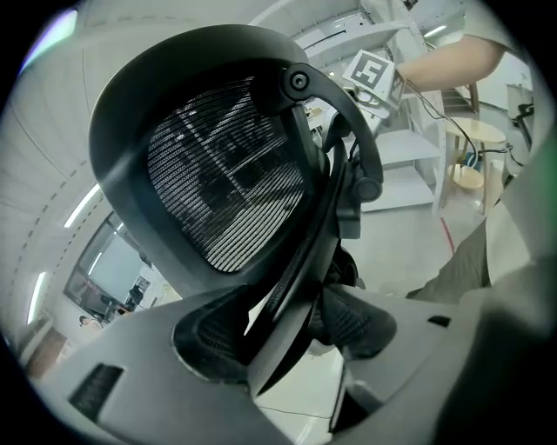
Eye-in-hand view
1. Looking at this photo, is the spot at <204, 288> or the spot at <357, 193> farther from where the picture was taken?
spot at <357, 193>
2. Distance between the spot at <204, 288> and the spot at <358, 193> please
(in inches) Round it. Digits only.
8
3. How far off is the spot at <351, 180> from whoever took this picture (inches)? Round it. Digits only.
6
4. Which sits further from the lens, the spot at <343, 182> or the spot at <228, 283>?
spot at <343, 182>
